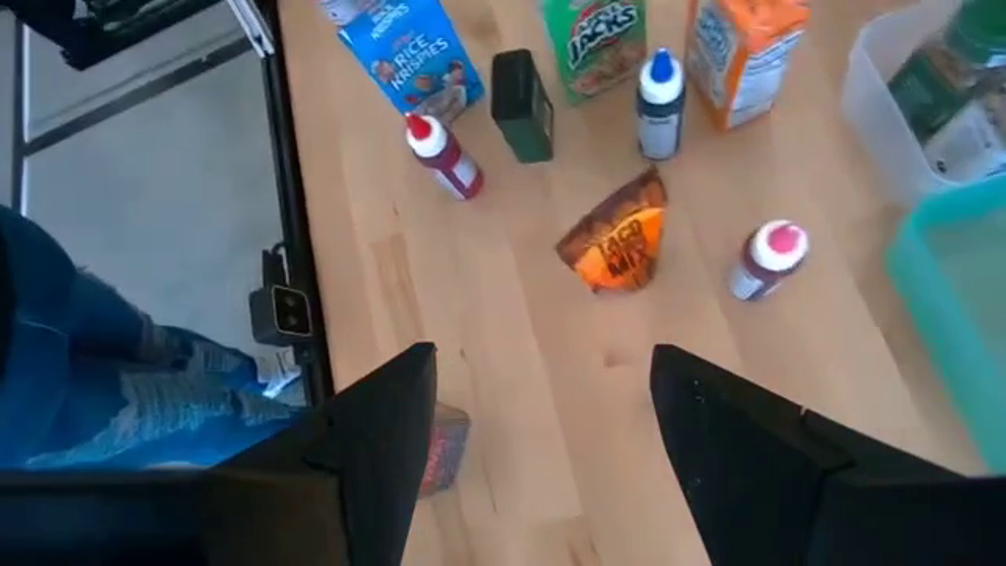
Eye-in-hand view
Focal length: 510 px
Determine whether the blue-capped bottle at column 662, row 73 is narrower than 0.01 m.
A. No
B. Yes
A
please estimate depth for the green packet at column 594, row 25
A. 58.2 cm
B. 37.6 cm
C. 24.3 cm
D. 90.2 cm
B
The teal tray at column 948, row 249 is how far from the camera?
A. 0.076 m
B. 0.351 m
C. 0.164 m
B
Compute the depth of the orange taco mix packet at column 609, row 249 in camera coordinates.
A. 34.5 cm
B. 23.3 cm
A
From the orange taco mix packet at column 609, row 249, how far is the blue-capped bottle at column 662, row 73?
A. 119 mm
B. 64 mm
A
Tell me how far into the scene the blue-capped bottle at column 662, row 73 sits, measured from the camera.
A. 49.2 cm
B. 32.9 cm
B
